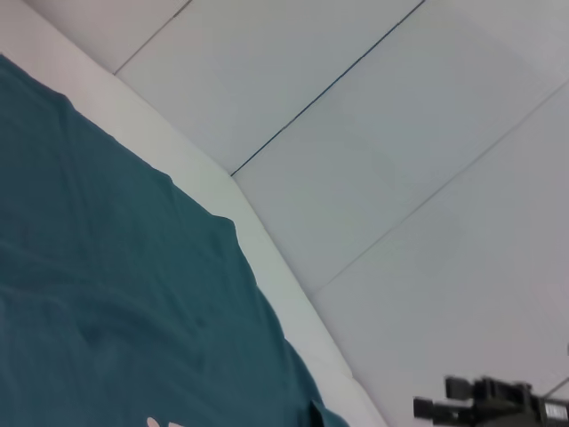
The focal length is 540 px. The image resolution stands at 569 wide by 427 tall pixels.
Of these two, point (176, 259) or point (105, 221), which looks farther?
point (176, 259)

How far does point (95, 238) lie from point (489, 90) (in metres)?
0.80

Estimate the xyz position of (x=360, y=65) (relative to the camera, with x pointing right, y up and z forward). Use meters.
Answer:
(0.178, 0.333, 1.191)

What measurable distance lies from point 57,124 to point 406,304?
634 millimetres

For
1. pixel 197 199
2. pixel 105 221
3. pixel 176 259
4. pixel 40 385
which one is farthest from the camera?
pixel 197 199

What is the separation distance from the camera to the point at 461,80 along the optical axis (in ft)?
3.42

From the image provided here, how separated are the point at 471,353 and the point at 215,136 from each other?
662 millimetres

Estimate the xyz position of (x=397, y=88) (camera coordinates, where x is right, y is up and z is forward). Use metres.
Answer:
(0.243, 0.265, 1.116)

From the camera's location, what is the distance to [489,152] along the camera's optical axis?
3.169 ft

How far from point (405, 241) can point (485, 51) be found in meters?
0.39

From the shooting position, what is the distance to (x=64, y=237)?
43.1 cm

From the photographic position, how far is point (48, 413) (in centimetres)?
28.1

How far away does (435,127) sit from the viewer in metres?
1.04

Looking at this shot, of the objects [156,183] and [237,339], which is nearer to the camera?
[237,339]

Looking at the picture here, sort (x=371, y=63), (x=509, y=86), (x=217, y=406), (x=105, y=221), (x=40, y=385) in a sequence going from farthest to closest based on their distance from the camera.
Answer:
(x=371, y=63) → (x=509, y=86) → (x=105, y=221) → (x=217, y=406) → (x=40, y=385)

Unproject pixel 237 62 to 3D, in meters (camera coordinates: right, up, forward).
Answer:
(-0.081, 0.305, 1.071)

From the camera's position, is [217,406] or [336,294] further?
[336,294]

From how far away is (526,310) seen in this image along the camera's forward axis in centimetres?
84.0

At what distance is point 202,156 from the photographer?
1133 mm

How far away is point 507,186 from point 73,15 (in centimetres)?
76.9

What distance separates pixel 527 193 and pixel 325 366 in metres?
0.44

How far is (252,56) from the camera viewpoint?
1.08 m

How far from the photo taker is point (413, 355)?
0.90 meters
